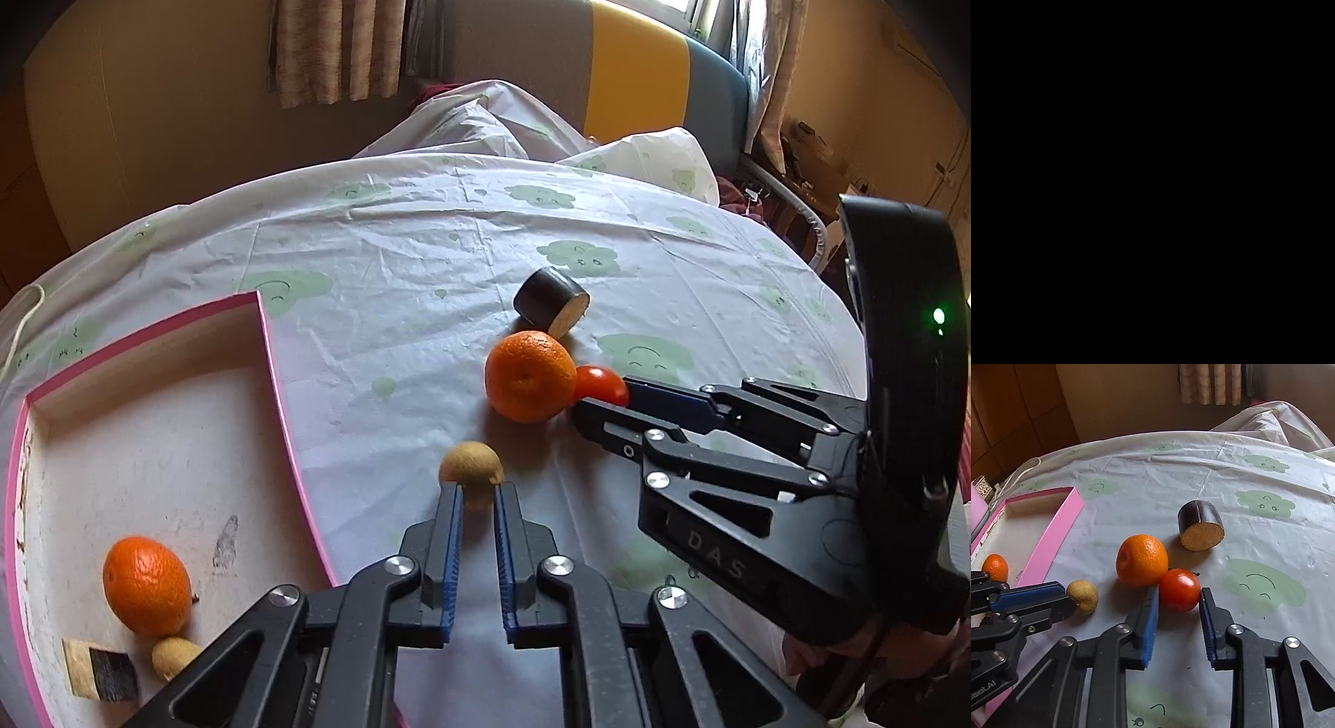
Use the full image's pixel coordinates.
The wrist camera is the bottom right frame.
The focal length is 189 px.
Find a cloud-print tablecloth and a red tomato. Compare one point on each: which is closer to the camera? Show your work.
Cloud-print tablecloth: pixel (1272, 482), depth ≈ 20.6 cm
Red tomato: pixel (1180, 590), depth ≈ 11.5 cm
Depths: 11.5 < 20.6
Answer: red tomato
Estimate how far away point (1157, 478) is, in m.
0.233
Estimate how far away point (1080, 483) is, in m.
0.258
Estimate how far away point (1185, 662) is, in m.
0.104
